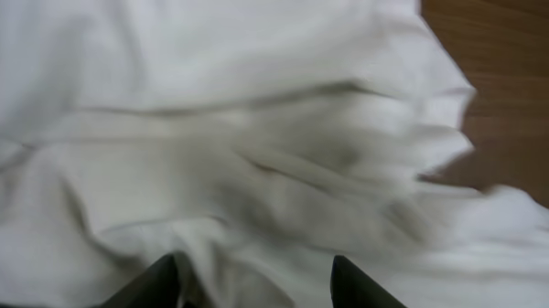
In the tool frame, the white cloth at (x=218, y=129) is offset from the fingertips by 1.5 centimetres left, 3.1 centimetres up and 4.7 centimetres forward.
